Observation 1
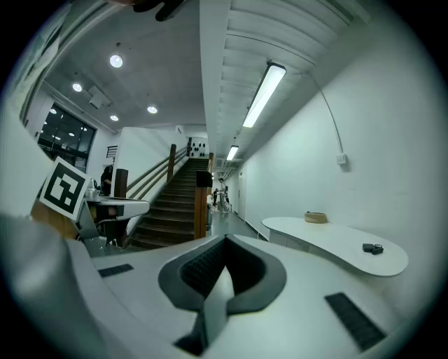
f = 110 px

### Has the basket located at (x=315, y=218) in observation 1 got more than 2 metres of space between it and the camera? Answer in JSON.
{"estimate": false}

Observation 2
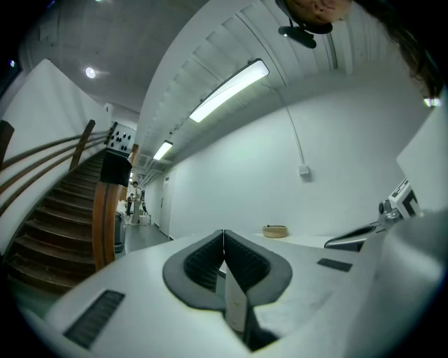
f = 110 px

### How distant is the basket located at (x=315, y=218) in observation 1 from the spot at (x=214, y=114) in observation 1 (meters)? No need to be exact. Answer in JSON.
{"estimate_m": 2.2}

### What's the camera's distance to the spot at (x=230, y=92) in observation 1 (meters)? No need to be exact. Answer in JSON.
{"estimate_m": 1.5}

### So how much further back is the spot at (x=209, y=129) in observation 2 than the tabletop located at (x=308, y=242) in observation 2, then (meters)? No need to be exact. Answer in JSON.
{"estimate_m": 1.7}

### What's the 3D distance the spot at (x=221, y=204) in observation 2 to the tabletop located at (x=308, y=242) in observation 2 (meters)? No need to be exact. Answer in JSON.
{"estimate_m": 1.1}

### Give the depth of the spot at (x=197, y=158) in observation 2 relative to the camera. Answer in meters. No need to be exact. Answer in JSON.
{"estimate_m": 2.4}

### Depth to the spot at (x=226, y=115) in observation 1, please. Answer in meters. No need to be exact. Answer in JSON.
{"estimate_m": 2.1}

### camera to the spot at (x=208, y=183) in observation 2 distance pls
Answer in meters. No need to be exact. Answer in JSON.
{"estimate_m": 1.9}

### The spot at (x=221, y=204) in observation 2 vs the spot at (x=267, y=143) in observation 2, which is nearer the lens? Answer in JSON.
{"estimate": "spot at (x=267, y=143) in observation 2"}

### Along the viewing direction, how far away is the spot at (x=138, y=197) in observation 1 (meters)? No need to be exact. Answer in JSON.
{"estimate_m": 1.9}

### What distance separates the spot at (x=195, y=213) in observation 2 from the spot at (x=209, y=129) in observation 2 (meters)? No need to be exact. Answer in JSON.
{"estimate_m": 1.8}

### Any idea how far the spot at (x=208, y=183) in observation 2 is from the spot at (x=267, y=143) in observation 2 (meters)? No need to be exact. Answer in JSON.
{"estimate_m": 1.2}

